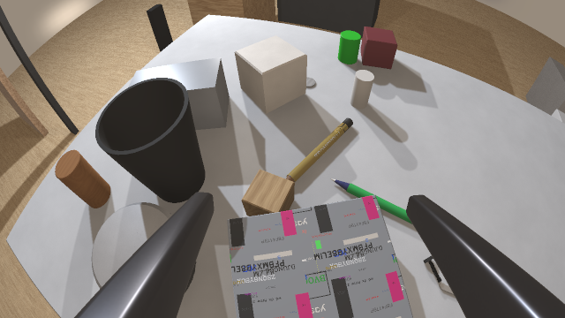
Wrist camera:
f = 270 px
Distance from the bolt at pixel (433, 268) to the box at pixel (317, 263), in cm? Roughly 10.6 cm in a straight line.
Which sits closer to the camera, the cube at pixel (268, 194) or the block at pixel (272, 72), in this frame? The cube is closer to the camera.
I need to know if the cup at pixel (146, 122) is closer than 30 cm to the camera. Yes.
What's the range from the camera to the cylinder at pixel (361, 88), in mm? Roughly 269 mm from the viewpoint.
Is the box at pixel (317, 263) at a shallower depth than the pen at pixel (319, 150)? Yes.
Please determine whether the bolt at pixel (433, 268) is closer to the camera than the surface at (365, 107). Yes.
